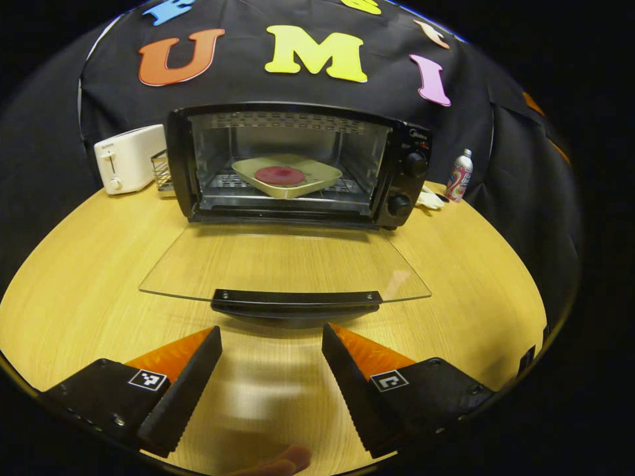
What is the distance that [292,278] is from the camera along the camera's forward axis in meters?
0.227

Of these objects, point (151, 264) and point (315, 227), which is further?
point (315, 227)

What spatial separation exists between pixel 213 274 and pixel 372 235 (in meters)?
0.232

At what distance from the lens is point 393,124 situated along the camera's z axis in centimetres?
21.2

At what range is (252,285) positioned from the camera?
0.685 ft

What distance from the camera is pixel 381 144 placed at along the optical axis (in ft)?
0.811

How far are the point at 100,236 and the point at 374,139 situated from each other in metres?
0.467

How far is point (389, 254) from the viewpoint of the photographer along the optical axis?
0.288 m

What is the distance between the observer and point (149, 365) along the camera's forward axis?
6.2cm

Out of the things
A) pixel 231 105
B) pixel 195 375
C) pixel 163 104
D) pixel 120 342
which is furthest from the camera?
pixel 163 104

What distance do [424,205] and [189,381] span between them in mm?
521

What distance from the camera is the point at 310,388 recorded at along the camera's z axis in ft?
0.434

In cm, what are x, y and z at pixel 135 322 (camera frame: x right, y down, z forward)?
(-17.5, 9.7, 13.4)

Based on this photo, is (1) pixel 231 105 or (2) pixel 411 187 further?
(2) pixel 411 187

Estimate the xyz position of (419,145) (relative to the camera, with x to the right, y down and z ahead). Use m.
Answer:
(0.136, -0.131, 0.224)

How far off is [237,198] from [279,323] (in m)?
0.191

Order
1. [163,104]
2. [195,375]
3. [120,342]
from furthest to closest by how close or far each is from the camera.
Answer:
[163,104]
[120,342]
[195,375]

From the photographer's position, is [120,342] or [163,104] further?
[163,104]

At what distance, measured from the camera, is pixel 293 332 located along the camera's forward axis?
175 mm

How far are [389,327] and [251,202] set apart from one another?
0.784 ft

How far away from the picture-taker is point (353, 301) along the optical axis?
0.153 meters

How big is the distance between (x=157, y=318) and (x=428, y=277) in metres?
0.332

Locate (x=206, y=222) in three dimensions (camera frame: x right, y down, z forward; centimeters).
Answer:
(-15.2, -2.6, 26.4)
